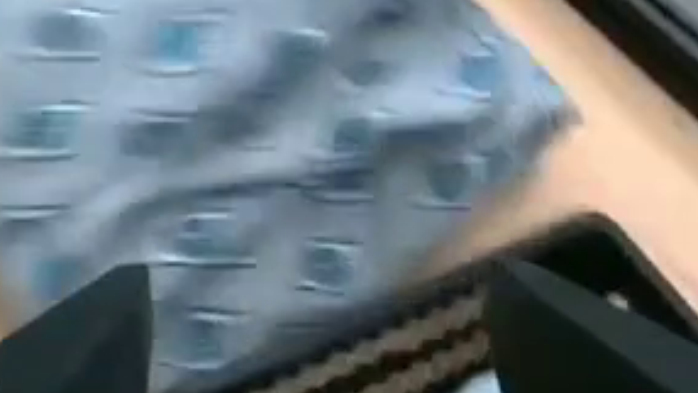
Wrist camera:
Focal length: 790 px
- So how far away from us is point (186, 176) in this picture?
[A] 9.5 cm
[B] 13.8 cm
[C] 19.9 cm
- C
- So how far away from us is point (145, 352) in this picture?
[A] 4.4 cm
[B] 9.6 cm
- B
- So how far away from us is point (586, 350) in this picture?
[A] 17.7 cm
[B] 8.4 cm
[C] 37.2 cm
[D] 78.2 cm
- B
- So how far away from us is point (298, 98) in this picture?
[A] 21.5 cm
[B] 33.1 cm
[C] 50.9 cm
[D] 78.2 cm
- A
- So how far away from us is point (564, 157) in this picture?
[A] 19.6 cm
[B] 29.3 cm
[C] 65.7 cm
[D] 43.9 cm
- B
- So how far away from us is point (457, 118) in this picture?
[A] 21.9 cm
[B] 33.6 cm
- A
